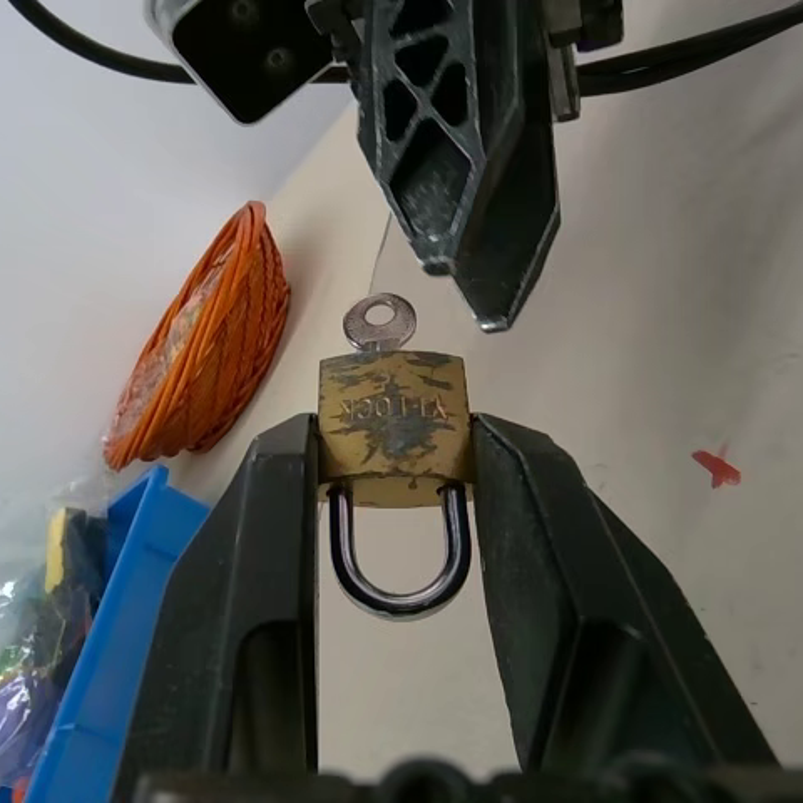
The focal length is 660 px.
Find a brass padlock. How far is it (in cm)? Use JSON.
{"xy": [393, 409], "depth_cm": 9.7}
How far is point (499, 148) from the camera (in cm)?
9.5
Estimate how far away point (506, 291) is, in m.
0.12
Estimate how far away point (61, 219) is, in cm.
74.1
